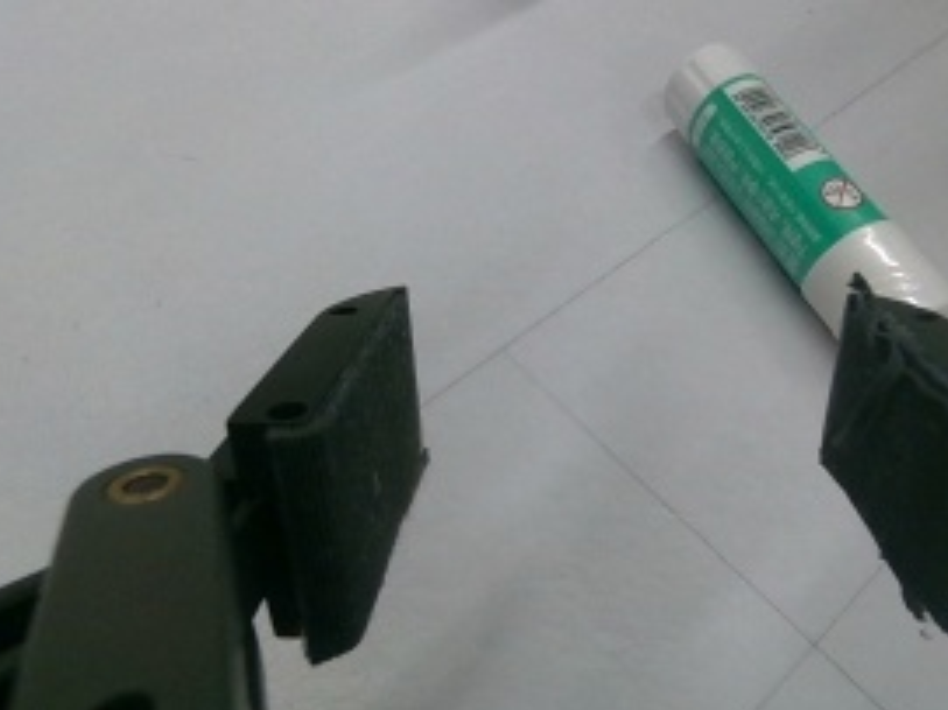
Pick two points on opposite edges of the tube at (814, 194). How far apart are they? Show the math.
Real span ≈ 2.3 cm
Endpoints: (765, 239), (843, 169)
Apparent span = sqrt((843 - 765)^2 + (239 - 169)^2) = 105 px
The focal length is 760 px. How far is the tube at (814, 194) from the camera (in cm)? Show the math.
Depth = focal length * real span / apparent span = 760 * 2.3 / 105 = 16.6 cm
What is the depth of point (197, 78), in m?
0.220
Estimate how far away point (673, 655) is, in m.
0.144
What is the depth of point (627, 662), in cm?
14.3
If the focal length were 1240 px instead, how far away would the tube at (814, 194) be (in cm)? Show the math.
Depth = focal length * real span / apparent span = 1240 * 2.3 / 105 = 27.2 cm
